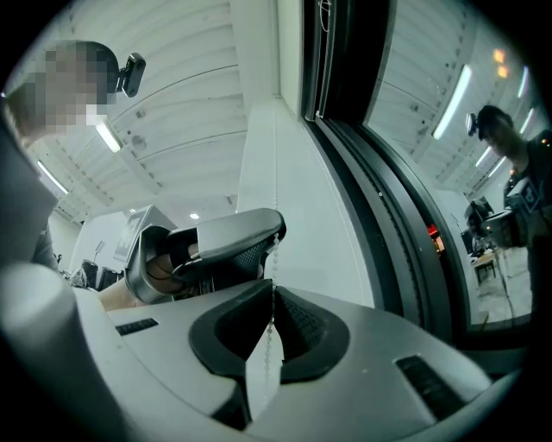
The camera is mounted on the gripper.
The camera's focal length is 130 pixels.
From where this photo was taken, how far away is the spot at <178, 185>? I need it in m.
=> 1.800 meters.
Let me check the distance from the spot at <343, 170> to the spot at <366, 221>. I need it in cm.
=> 14.1 centimeters.
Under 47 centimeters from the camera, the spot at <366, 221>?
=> Yes.
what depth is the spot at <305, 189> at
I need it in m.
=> 0.289 meters.
